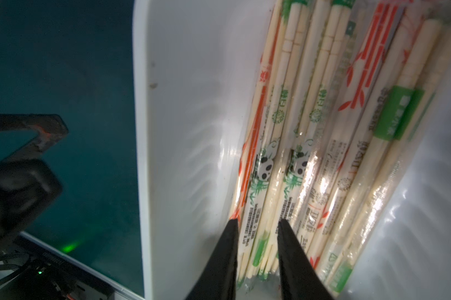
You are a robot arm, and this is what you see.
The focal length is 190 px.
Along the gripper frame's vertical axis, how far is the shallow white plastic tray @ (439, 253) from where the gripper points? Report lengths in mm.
13 down
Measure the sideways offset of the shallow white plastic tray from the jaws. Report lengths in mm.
101 right
